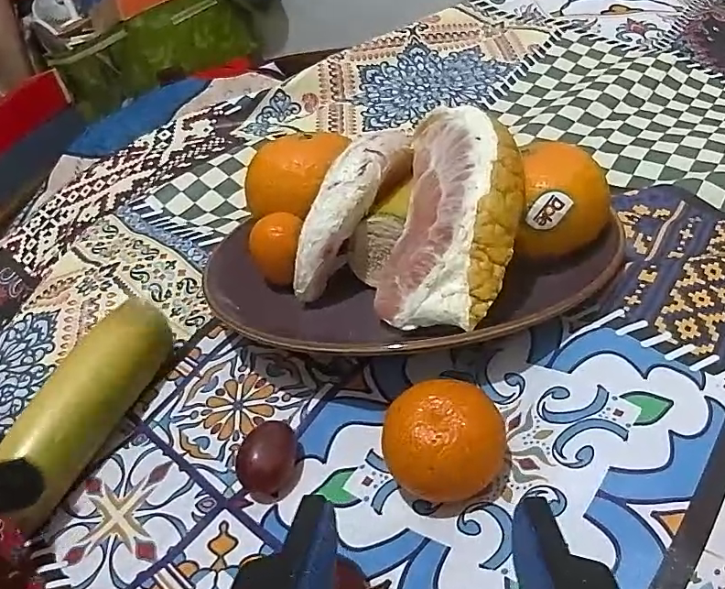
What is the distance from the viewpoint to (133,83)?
1442 mm

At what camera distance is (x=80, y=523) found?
18.9 centimetres

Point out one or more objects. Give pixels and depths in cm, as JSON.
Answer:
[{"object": "loose orange", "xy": [443, 441], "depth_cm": 14.9}, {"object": "dark plate", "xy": [336, 321], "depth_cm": 23.0}, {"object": "small tangerine", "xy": [276, 245], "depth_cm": 24.8}]

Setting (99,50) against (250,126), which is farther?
(99,50)

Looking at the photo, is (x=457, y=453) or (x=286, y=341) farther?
(x=286, y=341)

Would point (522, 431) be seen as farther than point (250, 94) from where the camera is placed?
No

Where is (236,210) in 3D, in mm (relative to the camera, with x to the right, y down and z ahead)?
(-79, -54, 350)

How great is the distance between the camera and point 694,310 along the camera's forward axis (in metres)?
0.191

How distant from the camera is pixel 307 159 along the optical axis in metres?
0.269

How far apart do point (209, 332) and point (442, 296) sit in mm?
119

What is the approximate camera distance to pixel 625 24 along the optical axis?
430 mm

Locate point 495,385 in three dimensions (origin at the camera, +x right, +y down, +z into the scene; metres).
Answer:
(0.046, 0.031, 0.191)

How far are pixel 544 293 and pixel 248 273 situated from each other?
0.455 ft

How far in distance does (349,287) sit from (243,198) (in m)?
0.141

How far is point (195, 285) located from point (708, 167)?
29.3cm

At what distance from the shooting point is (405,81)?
449 millimetres

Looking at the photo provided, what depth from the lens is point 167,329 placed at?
0.793ft

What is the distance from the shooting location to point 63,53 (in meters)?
1.473
